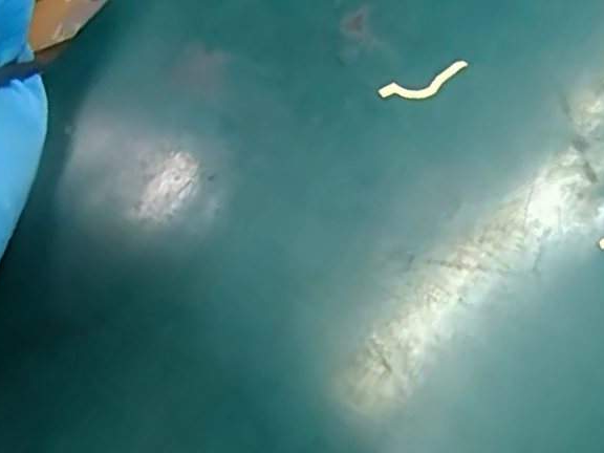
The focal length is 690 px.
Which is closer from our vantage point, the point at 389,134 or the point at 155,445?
the point at 155,445

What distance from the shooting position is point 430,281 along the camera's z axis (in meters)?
0.252

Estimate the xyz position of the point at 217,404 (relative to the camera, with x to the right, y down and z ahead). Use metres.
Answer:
(-0.030, 0.064, 0.249)

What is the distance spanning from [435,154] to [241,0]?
0.330 ft

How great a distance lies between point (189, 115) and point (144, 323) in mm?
83

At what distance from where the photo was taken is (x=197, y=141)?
0.272 m

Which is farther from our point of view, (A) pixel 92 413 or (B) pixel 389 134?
(B) pixel 389 134

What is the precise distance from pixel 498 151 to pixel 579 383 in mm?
92

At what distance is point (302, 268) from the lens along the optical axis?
256mm

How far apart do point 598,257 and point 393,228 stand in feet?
0.254

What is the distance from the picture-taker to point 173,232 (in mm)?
262

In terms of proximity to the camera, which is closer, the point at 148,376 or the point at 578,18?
the point at 148,376

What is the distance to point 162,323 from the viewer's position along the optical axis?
0.835 ft

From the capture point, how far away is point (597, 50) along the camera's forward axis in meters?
0.275

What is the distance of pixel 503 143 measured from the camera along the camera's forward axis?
0.268m

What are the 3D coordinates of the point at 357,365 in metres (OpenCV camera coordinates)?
(0.020, 0.050, 0.248)

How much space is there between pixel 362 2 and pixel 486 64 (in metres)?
0.057

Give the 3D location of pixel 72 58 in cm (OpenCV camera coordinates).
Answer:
(-9.3, -6.8, 28.5)

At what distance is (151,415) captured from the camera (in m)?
0.247

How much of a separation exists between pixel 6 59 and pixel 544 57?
210 millimetres

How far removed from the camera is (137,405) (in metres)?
0.247
